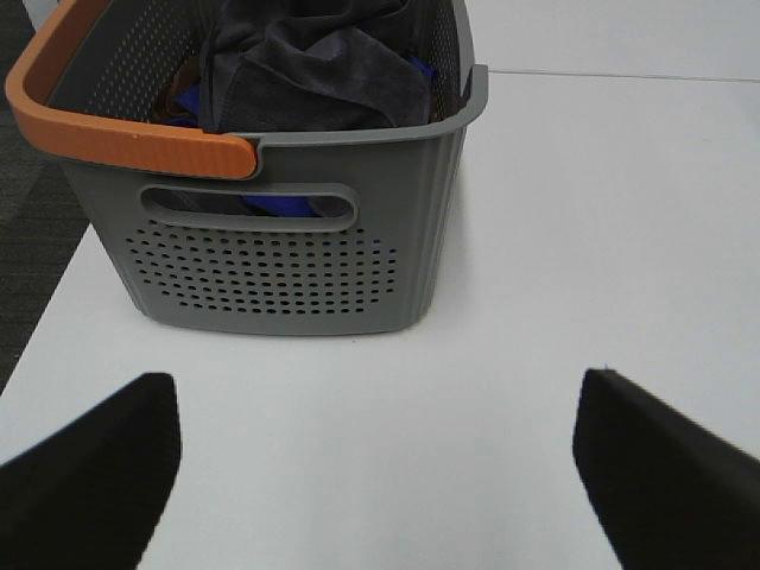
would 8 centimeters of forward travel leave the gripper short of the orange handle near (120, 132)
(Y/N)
Y
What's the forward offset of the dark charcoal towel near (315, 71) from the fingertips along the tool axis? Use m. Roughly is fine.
0.43 meters
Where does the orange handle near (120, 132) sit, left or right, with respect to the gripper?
left
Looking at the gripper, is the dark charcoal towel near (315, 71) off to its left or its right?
left
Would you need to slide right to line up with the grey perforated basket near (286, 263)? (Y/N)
N
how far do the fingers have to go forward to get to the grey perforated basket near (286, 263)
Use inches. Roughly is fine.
9 inches
